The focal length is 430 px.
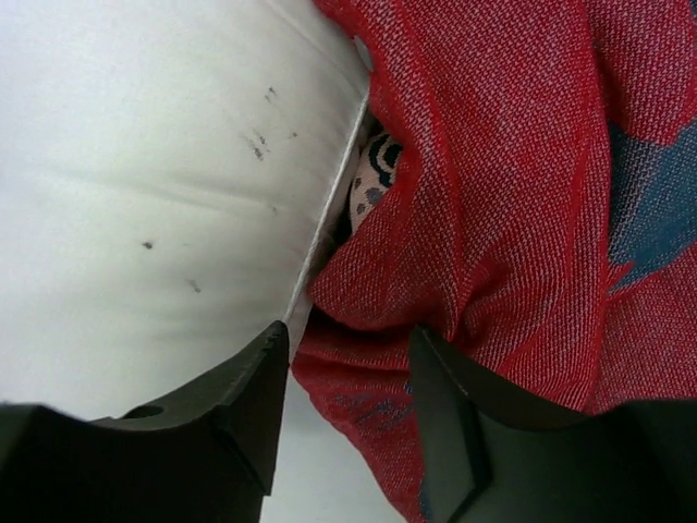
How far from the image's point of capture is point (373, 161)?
0.146 metres

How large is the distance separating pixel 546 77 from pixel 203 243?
110mm

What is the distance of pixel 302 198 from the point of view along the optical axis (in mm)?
142

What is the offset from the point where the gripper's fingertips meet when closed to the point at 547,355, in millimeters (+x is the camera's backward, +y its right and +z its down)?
(-2, 71, 9)

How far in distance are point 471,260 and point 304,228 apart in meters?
0.056

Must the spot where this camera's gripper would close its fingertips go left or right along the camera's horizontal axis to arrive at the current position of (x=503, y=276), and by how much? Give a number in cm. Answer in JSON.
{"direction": "right", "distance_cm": 5.2}

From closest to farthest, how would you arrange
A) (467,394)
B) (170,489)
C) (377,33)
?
(170,489) < (467,394) < (377,33)

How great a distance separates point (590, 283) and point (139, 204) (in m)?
0.143

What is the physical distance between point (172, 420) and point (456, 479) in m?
0.053

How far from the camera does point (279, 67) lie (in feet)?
0.403

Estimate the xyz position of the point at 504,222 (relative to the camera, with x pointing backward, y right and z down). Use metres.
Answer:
(-0.131, 0.047, -0.012)

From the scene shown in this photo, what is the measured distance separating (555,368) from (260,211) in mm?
115

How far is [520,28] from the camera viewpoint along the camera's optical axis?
11.9 centimetres

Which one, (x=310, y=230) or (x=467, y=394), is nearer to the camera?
(x=467, y=394)

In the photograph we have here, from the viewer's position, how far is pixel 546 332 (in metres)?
0.147

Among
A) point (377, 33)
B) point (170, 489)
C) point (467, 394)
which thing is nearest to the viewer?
point (170, 489)

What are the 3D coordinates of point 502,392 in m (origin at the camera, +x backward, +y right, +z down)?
(-0.084, 0.030, 0.025)

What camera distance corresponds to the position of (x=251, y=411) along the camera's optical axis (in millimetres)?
91

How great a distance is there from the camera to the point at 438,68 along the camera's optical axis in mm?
121

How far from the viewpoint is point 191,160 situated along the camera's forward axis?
120 millimetres

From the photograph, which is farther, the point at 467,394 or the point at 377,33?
the point at 377,33

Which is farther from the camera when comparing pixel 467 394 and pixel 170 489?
pixel 467 394

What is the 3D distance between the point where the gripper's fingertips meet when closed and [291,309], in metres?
0.024

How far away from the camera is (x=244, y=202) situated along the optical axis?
13.0cm

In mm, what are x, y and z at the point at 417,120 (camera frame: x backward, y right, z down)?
(-119, 18, -40)

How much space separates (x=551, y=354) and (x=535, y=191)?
0.060m
